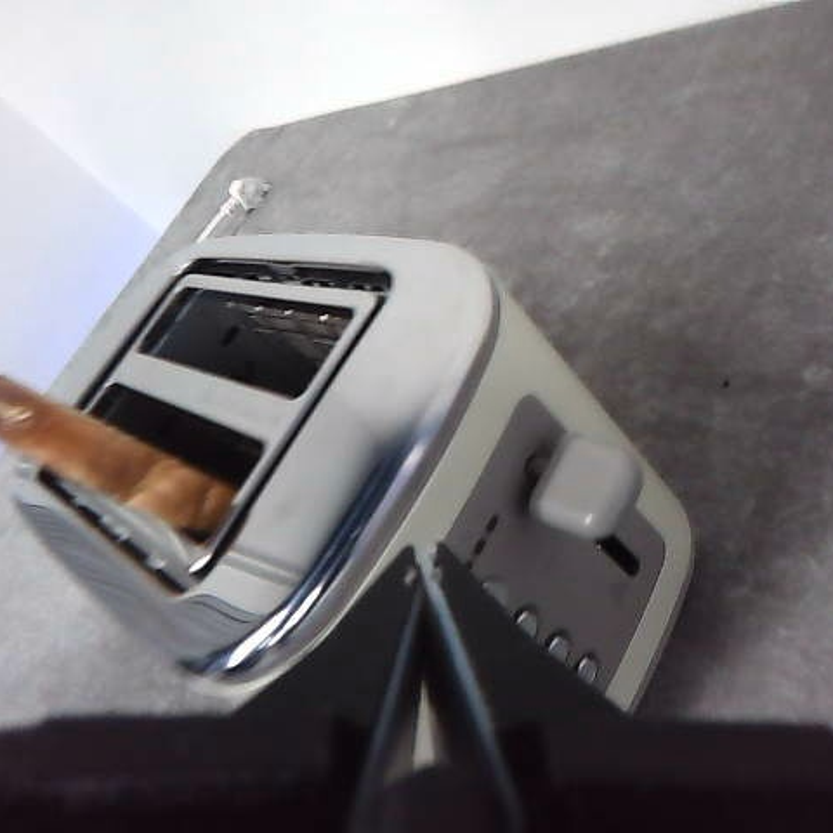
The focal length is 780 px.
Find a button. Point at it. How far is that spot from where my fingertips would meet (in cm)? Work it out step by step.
Where the fingertips would meet: at (431, 601), depth: about 12.3 cm
Button: at (580, 488), depth: about 22.0 cm
Ahead = object depth - fingertip depth = 22.0 - 12.3 = 9.7 cm
Right of the fingertips: about 4.3 cm
Down from the fingertips: about -0.9 cm
Distance = sqrt(ahead^2 + right^2 + down^2) = sqrt(9.7^2 + 4.3^2 + (-0.9)^2) = 10.6 cm
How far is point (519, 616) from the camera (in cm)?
24.0
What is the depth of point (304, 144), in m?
0.878
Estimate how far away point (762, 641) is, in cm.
30.1
